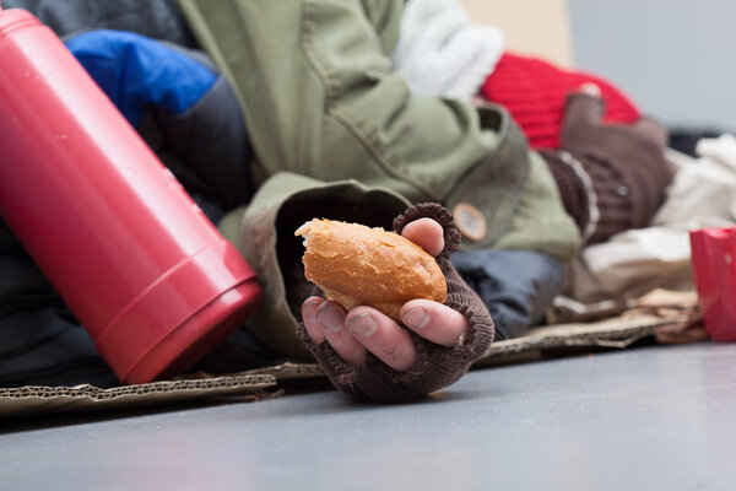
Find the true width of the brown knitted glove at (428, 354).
Approx. 3.8 inches.

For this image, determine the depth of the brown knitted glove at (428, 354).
Approx. 29.5 inches.

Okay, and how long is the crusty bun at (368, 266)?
Approx. 3.5 inches.

